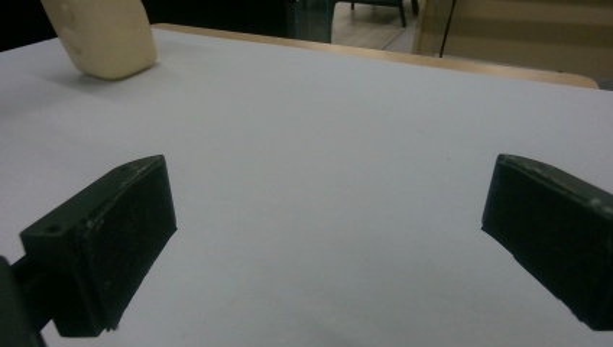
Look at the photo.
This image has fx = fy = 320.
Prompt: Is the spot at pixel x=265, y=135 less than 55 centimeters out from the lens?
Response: yes

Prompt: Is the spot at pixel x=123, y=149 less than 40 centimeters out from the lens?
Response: yes

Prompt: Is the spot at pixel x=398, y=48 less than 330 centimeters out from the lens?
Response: yes

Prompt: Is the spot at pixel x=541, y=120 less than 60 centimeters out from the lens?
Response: yes

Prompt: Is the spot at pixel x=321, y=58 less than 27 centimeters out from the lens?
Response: no

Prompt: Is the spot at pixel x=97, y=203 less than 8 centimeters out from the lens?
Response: yes

